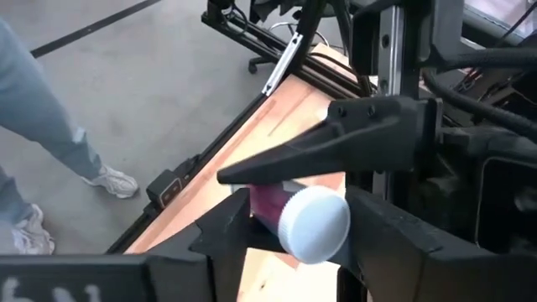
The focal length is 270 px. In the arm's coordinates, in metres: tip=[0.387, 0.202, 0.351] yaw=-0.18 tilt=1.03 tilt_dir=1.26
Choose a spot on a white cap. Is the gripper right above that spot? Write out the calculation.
White cap: pixel (315, 222)
Going straight down, the gripper lands at: (298, 198)
Gap right in the picture ≈ 0.002 m
Gap up in the picture ≈ -0.015 m
Picture right, in the arm's axes = (cos(yaw), sin(yaw)) = (cos(-0.18), sin(-0.18)) = (0.984, -0.179)
Picture up, in the arm's axes = (-sin(yaw), cos(yaw)) = (0.179, 0.984)
Move = gap right * picture right + gap up * picture up = 0.002 * (0.984, -0.179) + (-0.015) * (0.179, 0.984) = (-0.001, -0.015) m
New position = tip + move = (0.387, 0.202) + (-0.001, -0.015) = (0.386, 0.187) m
Length of the move = sqrt((-0.001)^2 + (-0.015)^2) = 0.015 m
Lined up (within 0.02 m)? 0.015 < 0.02, so yes
